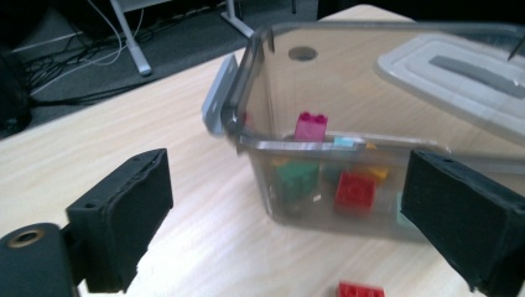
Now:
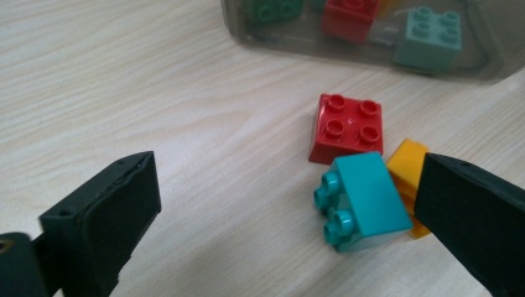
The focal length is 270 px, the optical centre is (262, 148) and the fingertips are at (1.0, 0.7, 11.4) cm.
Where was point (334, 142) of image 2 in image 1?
out of view
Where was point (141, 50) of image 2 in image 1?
[204, 229]
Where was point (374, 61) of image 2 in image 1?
[376, 232]
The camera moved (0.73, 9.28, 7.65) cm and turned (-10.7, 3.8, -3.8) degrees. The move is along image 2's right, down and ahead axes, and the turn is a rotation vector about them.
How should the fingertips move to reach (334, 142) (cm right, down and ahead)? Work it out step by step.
Match in image 1: out of view, so can't triangulate
Estimated depth ≈ 12.7 cm
Right of the camera = (x - centre x) · depth / focal length = (334 - 262) · 12.7 / 270 = 3.4 cm
Down from the camera = (y - centre y) · depth / focal length = (142 - 148) · 12.7 / 270 = -0.3 cm
From the fingertips = (right, down, depth) - fingertips = (3.4, -0.3, 12.7) - (1.0, 0.7, 11.4) = (2.4, -1.0, 1.3) cm
Is that point where the fingertips would close? no
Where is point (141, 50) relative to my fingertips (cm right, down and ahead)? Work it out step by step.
Match in image 1: (204, 229)
Lens distortion: small
With the camera's turn undone = (204, 229) rotated by (10.7, -3.8, 3.8) degrees = (184, 173)
Disparity in y = 173 - 50 = 123 px
Pixels from centre = 173 - 148 = 25 px
Depth = (focal length · move down - pixels from centre · move ahead) / disparity = (270 · 9.28 - 25 · 7.65) / 123 = (2505.6 - 191.25) / 123 = 2314.35 / 123 = 18.8 cm
Right of the camera = (x - centre x) · depth / focal length = (141 - 262) · 18.8 / 270 = -8.4 cm
Down from the camera = (y - centre y) · depth / focal length = (50 - 148) · 18.8 / 270 = -6.8 cm
From the fingertips = (right, down, depth) - fingertips = (-8.4, -6.8, 18.8) - (1.0, 0.7, 11.4) = (-9.4, -7.5, 7.4) cm
Is that point where the fingertips would close? no
